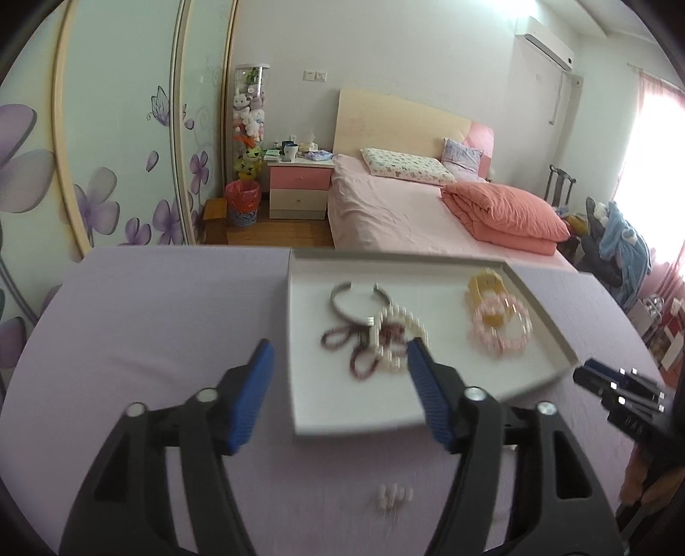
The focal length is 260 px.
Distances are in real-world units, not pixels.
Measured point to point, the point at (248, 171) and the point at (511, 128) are 8.3 ft apart.
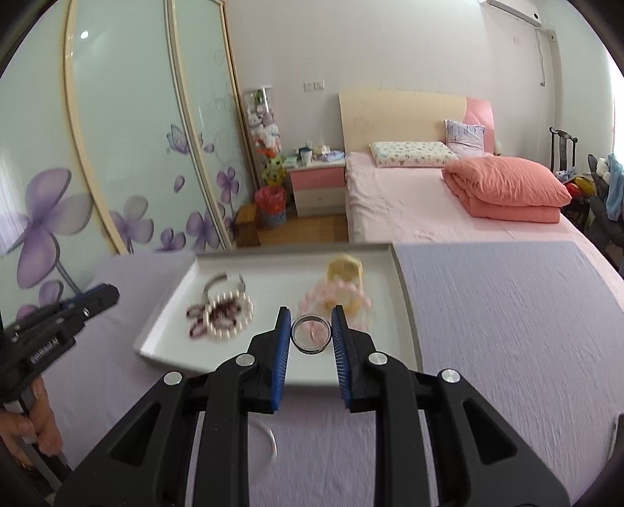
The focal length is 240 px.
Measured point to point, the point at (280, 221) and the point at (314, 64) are 4.7 ft apart.
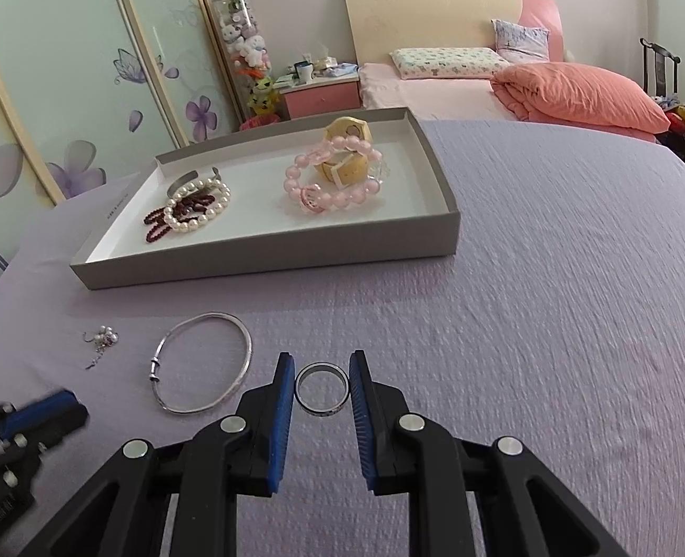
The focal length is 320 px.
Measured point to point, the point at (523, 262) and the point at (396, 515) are 0.6 ft apart.
